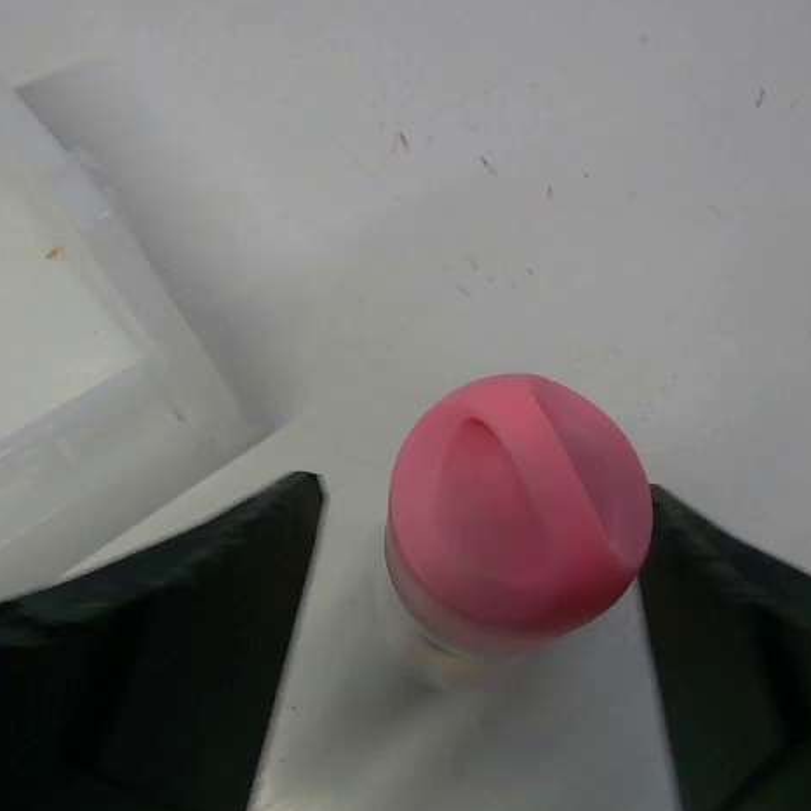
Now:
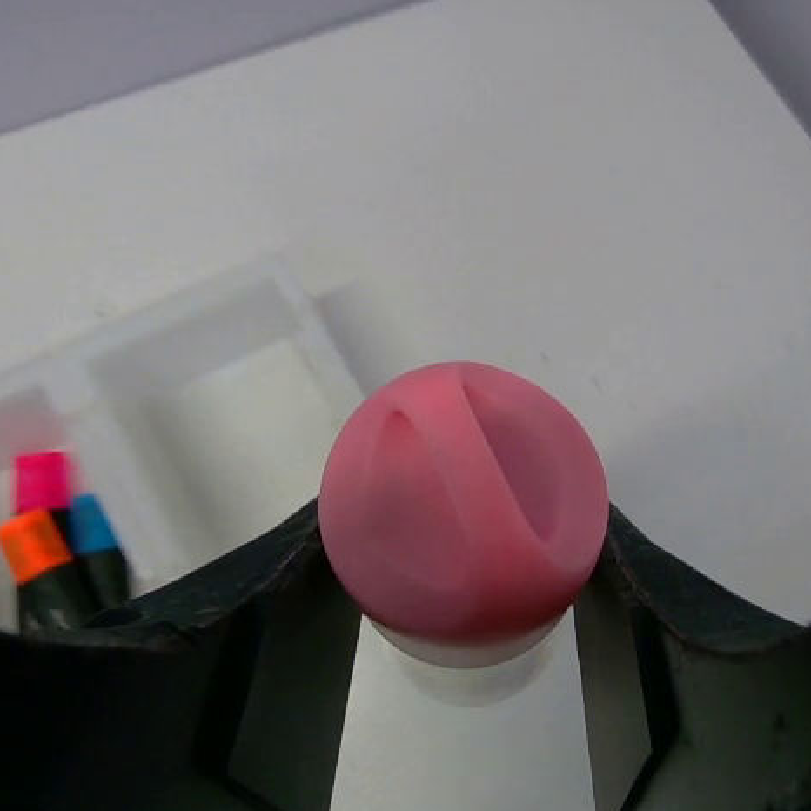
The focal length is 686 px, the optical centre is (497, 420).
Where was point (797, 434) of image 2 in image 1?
[797, 213]
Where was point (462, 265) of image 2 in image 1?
[259, 43]
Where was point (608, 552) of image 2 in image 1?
on the gripper
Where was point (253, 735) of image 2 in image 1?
on the gripper
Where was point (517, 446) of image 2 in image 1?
moved
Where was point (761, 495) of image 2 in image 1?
[765, 296]
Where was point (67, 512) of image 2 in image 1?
out of view
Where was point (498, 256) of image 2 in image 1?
[315, 30]
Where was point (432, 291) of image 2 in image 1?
[214, 76]
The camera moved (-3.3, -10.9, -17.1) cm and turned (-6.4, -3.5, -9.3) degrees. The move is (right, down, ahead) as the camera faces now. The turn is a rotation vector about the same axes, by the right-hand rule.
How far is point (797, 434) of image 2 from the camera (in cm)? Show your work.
Match in image 1: (797, 213)
Lens distortion: small
Corrected for the turn = (797, 213) rotated by (6.4, 3.5, 9.3) degrees = (899, 178)
Disparity in y = 178 - 434 = -256 px
Pixels from centre = 178 - 420 = -242 px
Depth = (focal length × move down - pixels from centre × move ahead) / disparity = (686 × (-10.9) - (-242) × (-17.1)) / (-256) = (-7477.4 - 4138.2) / (-256) = -11615.6 / (-256) = 45.4 cm
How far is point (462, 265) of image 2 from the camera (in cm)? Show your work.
Match in image 1: (259, 43)
Lens distortion: small
Corrected for the turn = (259, 43) rotated by (6.4, 3.5, 9.3) degrees = (363, -89)
Disparity in y = -89 - 265 = -354 px
Pixels from centre = -89 - 420 = -509 px
Depth = (focal length × move down - pixels from centre × move ahead) / disparity = (686 × (-10.9) - (-509) × (-17.1)) / (-354) = (-7477.4 - 8703.9) / (-354) = -16181.3 / (-354) = 45.7 cm
